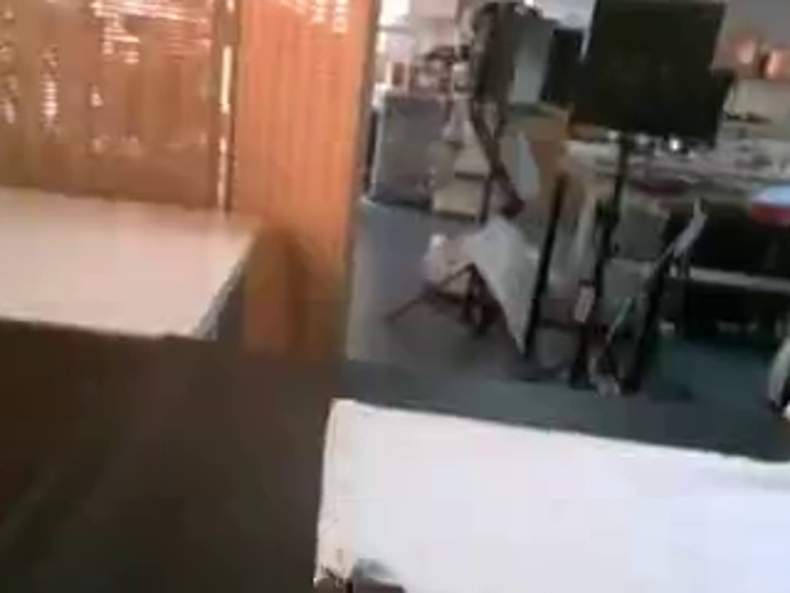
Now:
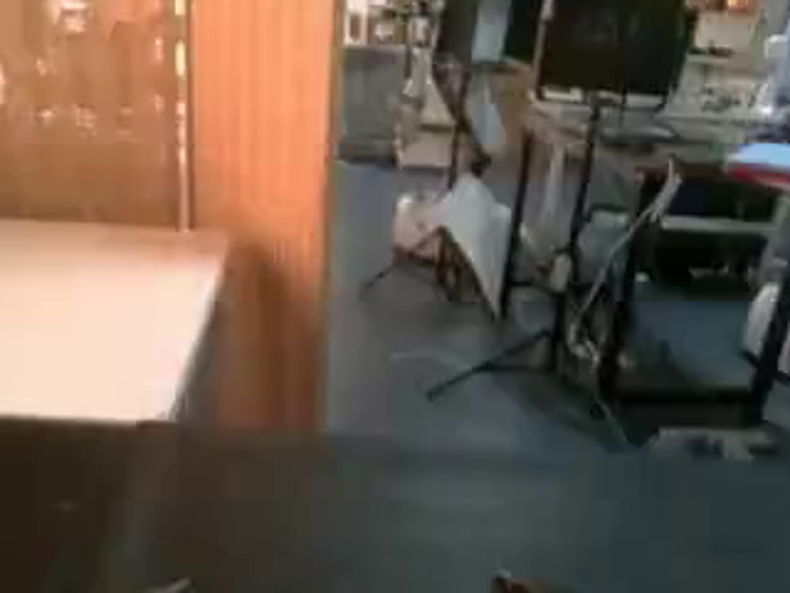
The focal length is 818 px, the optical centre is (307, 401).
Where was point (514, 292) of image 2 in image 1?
[540, 333]
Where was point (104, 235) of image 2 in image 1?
[145, 210]
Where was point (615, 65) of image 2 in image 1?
[647, 106]
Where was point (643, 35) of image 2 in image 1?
[674, 78]
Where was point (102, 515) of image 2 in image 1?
[128, 394]
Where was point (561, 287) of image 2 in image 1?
[584, 318]
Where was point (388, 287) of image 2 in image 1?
[415, 320]
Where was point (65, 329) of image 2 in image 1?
[104, 270]
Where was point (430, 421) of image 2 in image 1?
hidden
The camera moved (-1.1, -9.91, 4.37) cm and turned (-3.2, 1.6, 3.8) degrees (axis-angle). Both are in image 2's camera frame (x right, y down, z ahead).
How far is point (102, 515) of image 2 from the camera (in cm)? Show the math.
Match in image 1: (128, 394)
Lens distortion: small
Corrected for the turn = (128, 394) rotated by (3.2, -1.6, -3.8) degrees = (102, 361)
Parallax in y = 361 - 515 = -154 px
Pixels from centre = 361 - 401 = -40 px
Depth = (focal length · move down - pixels from centre · move ahead) / parallax = (818 · (-9.91) - (-40) · 4.37) / (-154) = (-8106.38 - (-174.8)) / (-154) = -7931.58 / (-154) = 51.5 cm
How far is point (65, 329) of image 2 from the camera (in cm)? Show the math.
Match in image 1: (104, 270)
Lens distortion: small
Corrected for the turn = (104, 270) rotated by (3.2, -1.6, -3.8) degrees = (67, 236)
Parallax in y = 236 - 329 = -93 px
Pixels from centre = 236 - 401 = -165 px
Depth = (focal length · move down - pixels from centre · move ahead) / parallax = (818 · (-9.91) - (-165) · 4.37) / (-93) = (-8106.38 - (-721.05)) / (-93) = -7385.33 / (-93) = 79.4 cm
